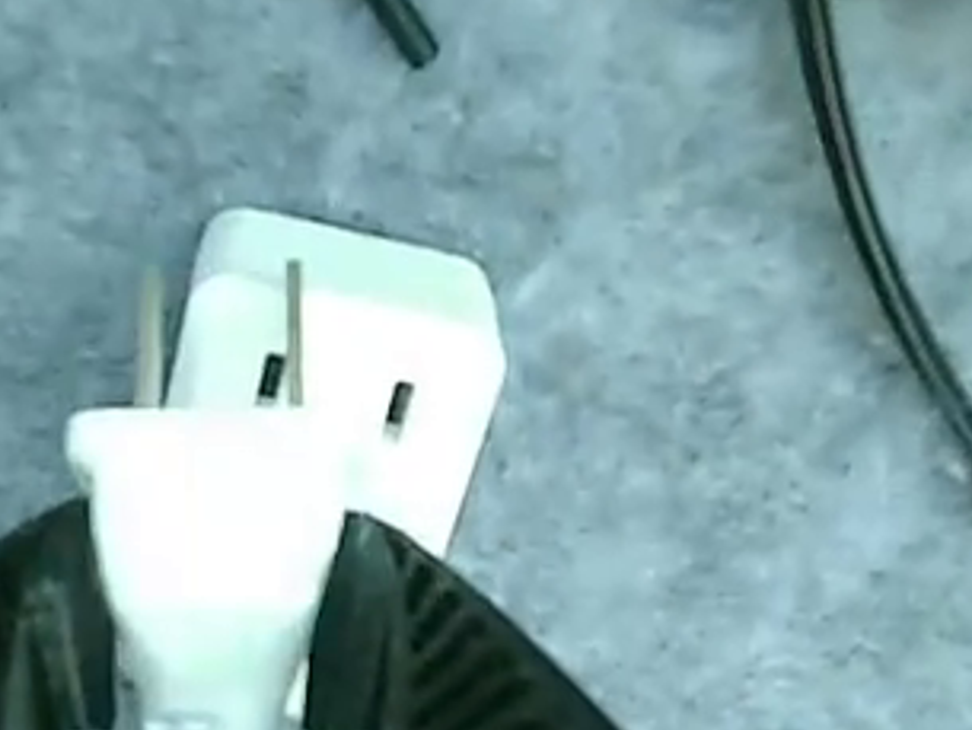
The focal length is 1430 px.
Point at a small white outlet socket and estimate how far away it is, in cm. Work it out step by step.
Pixel: (368, 336)
Endpoints: (182, 319), (489, 417)
Size in the image = √((489 - 182)² + (417 - 319)²) = 322 px
Physical size ≈ 3.0 cm
Depth = focal length · physical size / size in the image = 1430 · 3.0 / 322 = 13.3 cm
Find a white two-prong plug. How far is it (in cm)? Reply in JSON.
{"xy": [199, 486], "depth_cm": 12.0}
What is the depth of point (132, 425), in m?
0.122
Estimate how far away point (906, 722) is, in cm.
17.1
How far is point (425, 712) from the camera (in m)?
0.101
